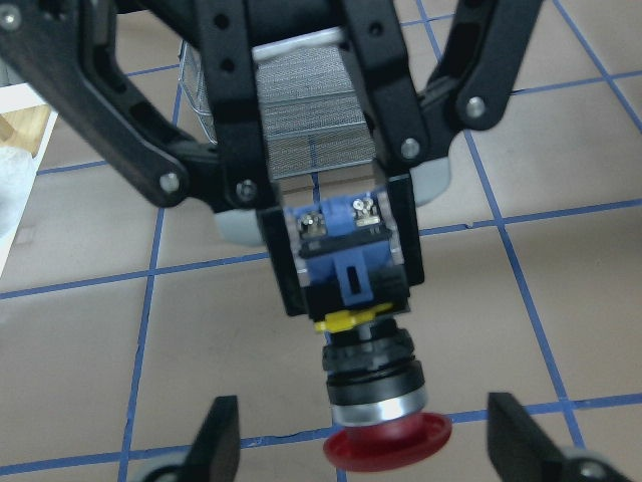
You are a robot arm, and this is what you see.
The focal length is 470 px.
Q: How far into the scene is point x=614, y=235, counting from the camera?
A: 58.0 cm
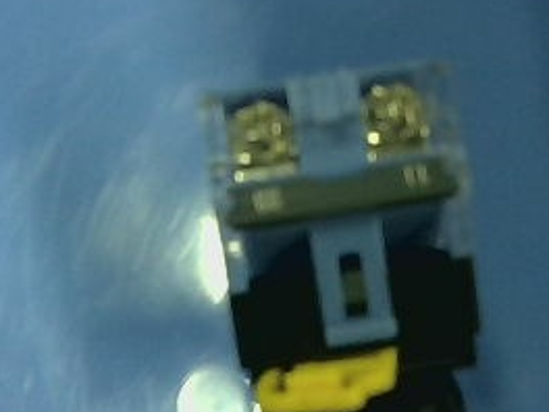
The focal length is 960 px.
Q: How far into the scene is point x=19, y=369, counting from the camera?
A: 20.5 cm
